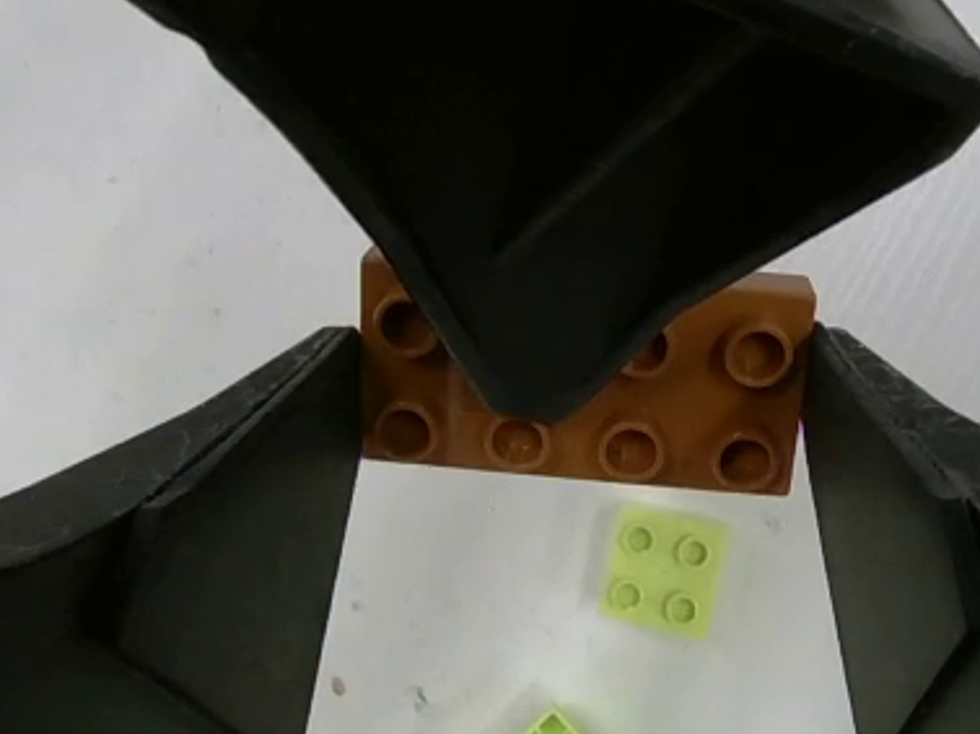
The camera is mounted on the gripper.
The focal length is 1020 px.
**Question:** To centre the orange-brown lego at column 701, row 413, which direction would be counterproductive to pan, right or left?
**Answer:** Left.

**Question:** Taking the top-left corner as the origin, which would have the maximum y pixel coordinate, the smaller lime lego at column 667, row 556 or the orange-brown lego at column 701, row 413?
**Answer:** The smaller lime lego.

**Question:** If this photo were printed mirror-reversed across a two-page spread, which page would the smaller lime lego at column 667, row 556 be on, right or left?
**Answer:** Left.

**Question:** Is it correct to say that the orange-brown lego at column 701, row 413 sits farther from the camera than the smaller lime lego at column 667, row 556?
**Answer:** No.

